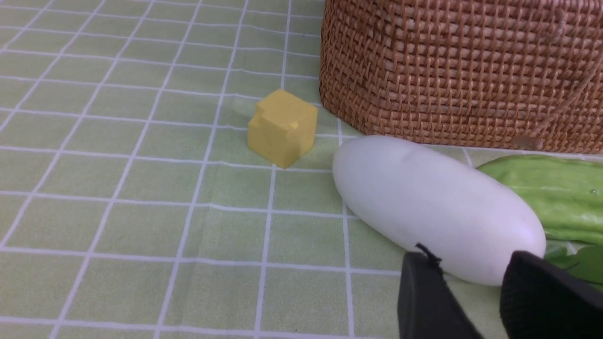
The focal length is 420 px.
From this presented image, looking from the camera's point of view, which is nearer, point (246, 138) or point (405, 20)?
point (405, 20)

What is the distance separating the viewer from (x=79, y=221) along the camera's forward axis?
0.244 meters

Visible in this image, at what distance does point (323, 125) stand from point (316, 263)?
0.124m

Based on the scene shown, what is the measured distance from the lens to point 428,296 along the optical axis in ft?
0.290

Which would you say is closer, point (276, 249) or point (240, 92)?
point (276, 249)

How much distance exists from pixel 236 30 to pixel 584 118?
307 mm

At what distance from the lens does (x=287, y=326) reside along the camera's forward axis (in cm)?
21.1

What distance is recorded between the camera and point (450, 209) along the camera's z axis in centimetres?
21.0

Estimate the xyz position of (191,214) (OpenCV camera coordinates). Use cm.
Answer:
(-6.7, 2.4, 25.4)

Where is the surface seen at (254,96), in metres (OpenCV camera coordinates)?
(-0.040, -0.064, 0.345)

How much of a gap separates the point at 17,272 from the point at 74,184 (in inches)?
2.49

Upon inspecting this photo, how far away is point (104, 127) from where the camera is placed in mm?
303

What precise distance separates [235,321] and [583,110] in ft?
0.879

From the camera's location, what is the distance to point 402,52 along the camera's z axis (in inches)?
10.52

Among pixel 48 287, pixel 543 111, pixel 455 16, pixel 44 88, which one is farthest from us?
pixel 44 88

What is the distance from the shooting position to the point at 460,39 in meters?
0.261

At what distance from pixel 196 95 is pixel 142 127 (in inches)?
2.11

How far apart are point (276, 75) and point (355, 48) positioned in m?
0.102

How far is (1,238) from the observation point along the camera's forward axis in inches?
9.14

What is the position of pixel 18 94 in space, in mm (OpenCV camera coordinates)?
(-215, -61, 321)

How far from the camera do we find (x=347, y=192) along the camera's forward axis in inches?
9.70

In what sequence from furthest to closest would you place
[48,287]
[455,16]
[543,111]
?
[543,111] → [455,16] → [48,287]

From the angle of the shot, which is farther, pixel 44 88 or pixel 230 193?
pixel 44 88
